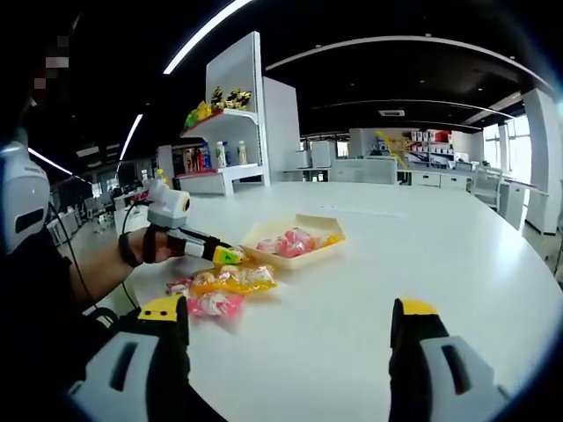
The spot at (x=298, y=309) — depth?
~21.1cm
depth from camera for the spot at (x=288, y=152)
~332.0cm
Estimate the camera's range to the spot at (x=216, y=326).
~18.2cm
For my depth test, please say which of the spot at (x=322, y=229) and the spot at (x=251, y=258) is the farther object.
The spot at (x=322, y=229)
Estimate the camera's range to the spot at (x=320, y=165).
~264.5cm
